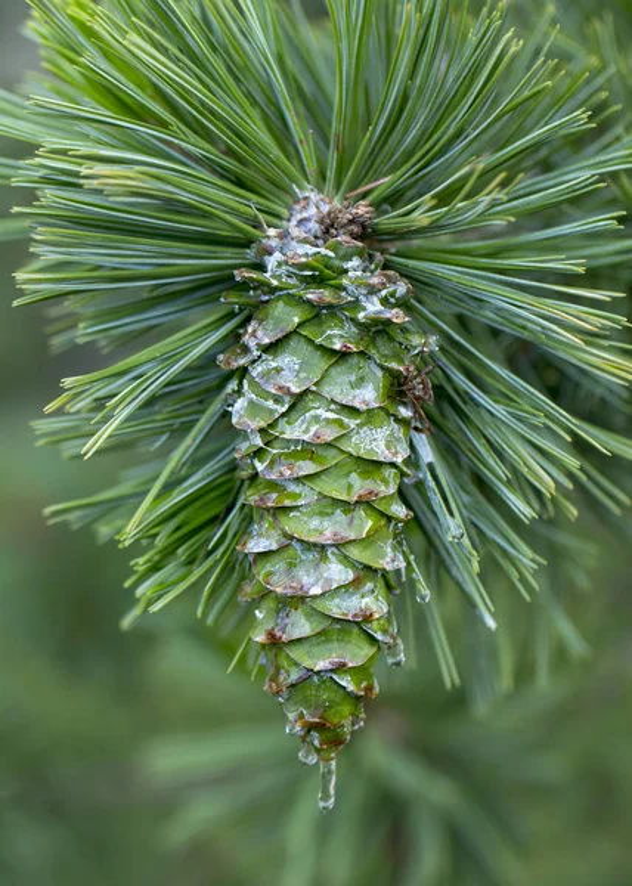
(1) Actual length of the resin droplet @ x=327, y=786, please.
Solution: Roughly 1.0 centimetres.
(2) I want to know how far the resin droplet @ x=327, y=786 is from the camera.
Solution: Roughly 28.2 centimetres.
(3) Please work out how wide the resin droplet @ x=327, y=786 is.
Solution: Roughly 0.3 centimetres.
